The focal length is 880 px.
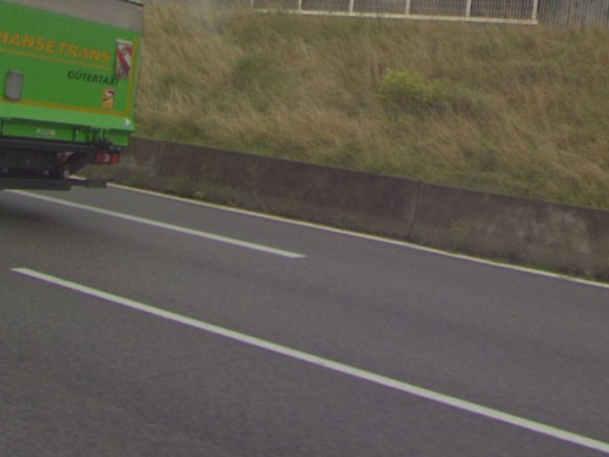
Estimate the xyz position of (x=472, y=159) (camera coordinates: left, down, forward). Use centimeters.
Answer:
(-341, -133, 1758)

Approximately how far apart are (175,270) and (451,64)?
528 inches

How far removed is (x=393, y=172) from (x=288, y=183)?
2.90 m

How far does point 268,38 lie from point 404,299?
16639 mm

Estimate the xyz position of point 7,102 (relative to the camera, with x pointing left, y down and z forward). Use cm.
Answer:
(304, -128, 960)

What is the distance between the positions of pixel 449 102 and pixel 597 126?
11.4ft

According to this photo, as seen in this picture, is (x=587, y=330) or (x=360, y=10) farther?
(x=360, y=10)

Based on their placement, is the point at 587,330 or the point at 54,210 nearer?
the point at 587,330

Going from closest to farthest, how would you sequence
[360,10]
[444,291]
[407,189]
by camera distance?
[444,291], [407,189], [360,10]

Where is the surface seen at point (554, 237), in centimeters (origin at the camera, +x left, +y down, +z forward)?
(-377, 15, 1298)

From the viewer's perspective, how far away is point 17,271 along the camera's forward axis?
26.3 ft

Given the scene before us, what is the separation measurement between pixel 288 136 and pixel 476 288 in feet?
34.1

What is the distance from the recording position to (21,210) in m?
12.3

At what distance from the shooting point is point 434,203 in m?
14.2

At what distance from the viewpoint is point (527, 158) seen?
16919mm

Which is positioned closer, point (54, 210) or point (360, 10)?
point (54, 210)

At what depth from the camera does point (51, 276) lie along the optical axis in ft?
26.4

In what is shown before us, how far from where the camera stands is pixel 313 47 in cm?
2411

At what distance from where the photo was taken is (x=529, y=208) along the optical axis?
13232 millimetres

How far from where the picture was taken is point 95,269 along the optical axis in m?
8.63

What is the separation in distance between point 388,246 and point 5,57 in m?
6.00

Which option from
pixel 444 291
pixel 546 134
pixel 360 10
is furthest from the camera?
pixel 360 10

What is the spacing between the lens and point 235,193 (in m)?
16.5
